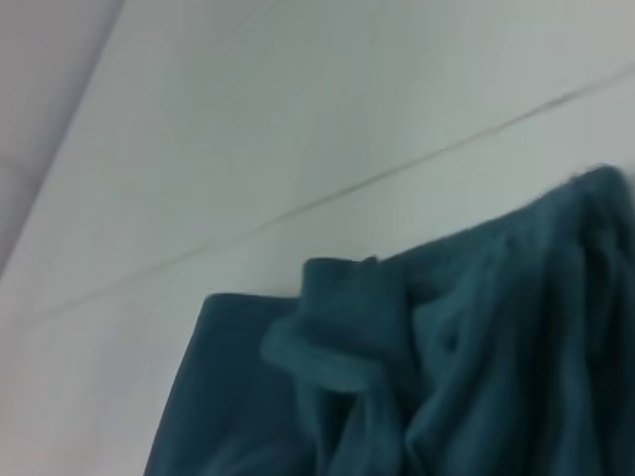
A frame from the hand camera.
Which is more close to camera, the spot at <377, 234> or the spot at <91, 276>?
The spot at <377, 234>.

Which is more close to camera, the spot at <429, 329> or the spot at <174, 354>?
The spot at <429, 329>.

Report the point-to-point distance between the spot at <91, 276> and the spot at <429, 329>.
Around 450 mm.

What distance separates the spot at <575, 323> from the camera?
Around 318 mm.

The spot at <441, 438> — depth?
Around 309 mm.

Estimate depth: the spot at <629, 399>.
Around 305 mm.

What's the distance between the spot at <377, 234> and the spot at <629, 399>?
Around 194 mm.

